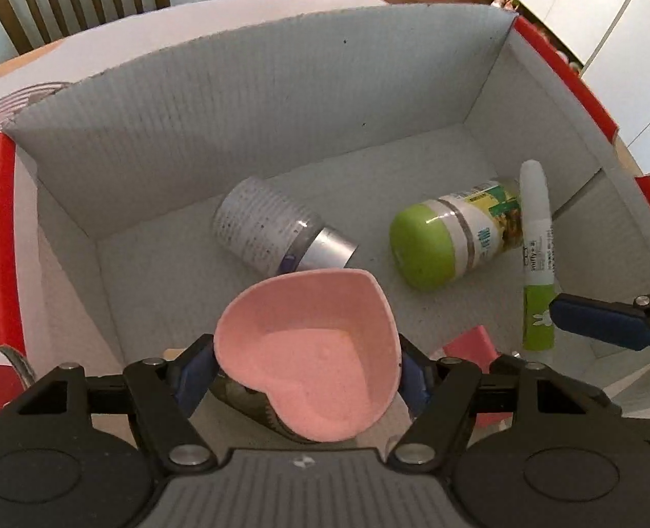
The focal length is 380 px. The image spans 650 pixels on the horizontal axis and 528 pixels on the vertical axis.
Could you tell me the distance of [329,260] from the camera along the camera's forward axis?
179 millimetres

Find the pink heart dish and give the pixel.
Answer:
(308, 356)

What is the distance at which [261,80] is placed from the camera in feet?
0.539

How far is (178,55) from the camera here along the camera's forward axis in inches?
5.21

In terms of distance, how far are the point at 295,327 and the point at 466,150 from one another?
0.192 metres

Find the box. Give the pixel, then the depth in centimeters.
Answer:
(256, 76), 16.1 centimeters

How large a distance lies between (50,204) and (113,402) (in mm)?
115

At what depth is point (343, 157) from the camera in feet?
0.805

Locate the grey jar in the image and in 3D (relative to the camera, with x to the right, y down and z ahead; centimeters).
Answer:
(275, 235), at (-2.3, -1.3, 17.7)

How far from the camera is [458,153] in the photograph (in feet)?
0.852

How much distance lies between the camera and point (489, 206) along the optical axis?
193 mm

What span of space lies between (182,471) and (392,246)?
169 mm

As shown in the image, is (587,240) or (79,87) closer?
(79,87)

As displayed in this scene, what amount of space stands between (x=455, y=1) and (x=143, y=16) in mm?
2132

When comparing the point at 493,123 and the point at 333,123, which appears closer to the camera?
the point at 333,123

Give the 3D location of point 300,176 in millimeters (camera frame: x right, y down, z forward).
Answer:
(-15, -55, 237)

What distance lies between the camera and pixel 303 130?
208 mm

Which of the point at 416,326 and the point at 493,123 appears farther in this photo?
the point at 493,123

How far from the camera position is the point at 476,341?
19.1 centimetres

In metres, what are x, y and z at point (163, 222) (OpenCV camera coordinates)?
(-0.096, -0.024, 0.214)
